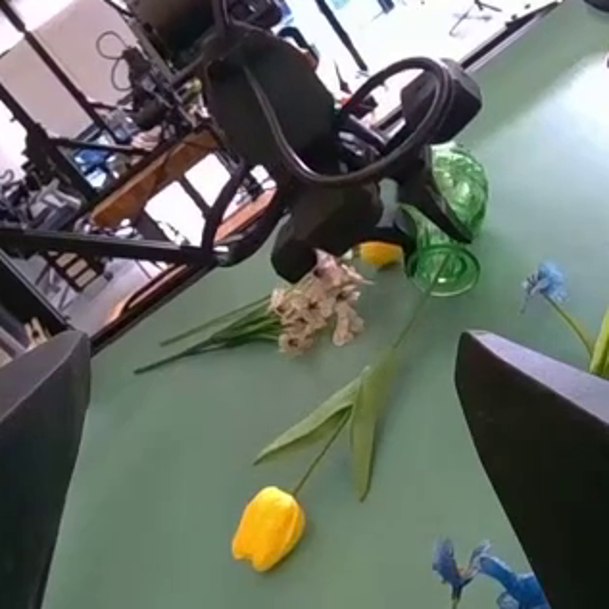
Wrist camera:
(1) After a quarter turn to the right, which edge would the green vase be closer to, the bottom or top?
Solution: bottom
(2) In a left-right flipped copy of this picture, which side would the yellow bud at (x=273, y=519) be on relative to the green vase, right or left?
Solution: right
